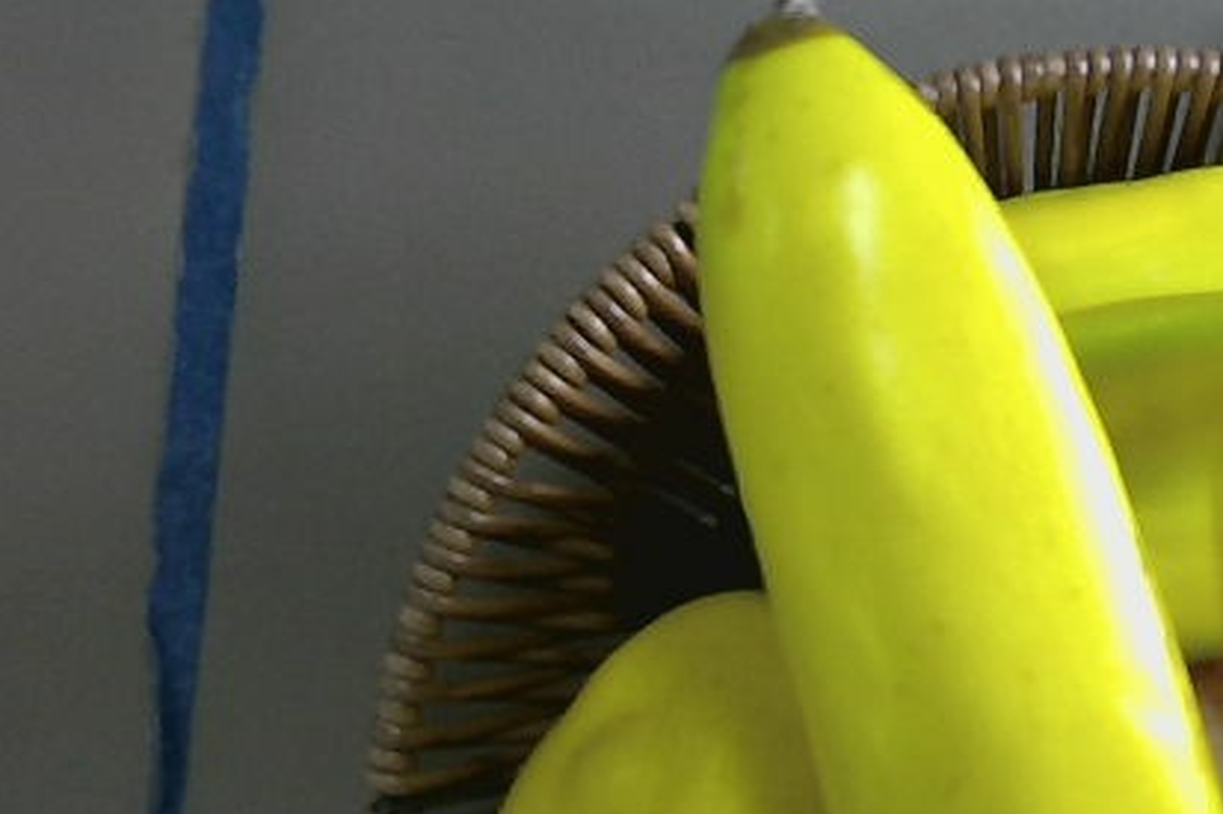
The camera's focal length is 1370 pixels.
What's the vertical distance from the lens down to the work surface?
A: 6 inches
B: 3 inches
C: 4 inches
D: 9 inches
D

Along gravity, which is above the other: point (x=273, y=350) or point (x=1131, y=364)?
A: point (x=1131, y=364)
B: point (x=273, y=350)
A

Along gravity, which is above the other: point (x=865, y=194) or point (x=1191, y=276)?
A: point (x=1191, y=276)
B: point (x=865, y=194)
B

